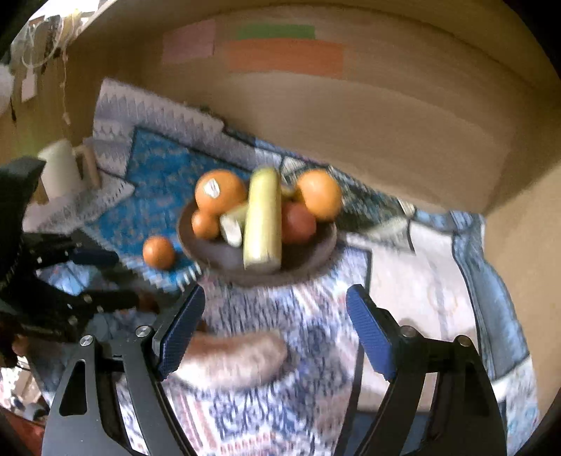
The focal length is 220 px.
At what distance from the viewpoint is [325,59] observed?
24.0cm

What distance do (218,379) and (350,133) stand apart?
13.66 inches

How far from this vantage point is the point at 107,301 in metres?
0.12

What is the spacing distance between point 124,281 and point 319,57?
0.39 m

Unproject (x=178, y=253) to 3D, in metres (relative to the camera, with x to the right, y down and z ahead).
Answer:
(-0.112, 0.024, 0.232)

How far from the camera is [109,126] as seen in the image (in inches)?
9.40

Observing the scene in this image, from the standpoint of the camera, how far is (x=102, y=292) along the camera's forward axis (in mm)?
120

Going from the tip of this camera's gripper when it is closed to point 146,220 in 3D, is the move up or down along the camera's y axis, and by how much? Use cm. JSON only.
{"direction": "up", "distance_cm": 5.3}

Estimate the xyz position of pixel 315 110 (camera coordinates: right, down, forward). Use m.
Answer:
(0.063, -0.192, 0.299)

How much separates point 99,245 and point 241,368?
0.24 metres

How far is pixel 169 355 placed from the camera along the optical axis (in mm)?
61

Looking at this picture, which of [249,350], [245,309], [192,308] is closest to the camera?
[192,308]

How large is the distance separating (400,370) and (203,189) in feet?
0.81

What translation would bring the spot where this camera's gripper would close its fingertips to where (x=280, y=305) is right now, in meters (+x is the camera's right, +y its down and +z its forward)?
(0.004, 0.030, 0.061)

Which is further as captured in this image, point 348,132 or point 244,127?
point 244,127

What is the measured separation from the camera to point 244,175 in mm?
361

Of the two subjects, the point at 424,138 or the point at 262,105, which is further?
the point at 262,105

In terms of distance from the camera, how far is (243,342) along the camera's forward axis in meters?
0.15

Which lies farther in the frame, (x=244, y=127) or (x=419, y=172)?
(x=244, y=127)

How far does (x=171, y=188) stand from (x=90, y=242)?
16.7cm

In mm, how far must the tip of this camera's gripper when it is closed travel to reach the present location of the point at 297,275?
72

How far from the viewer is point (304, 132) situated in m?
0.33

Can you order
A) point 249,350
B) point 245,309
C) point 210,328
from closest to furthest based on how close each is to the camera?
point 249,350, point 210,328, point 245,309

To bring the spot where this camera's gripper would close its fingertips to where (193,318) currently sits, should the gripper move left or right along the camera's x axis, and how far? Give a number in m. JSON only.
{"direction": "left", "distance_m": 0.039}

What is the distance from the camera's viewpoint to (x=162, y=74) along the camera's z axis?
33.7cm

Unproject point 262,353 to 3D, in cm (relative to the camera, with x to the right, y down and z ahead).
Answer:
(-0.9, 8.5, 13.5)
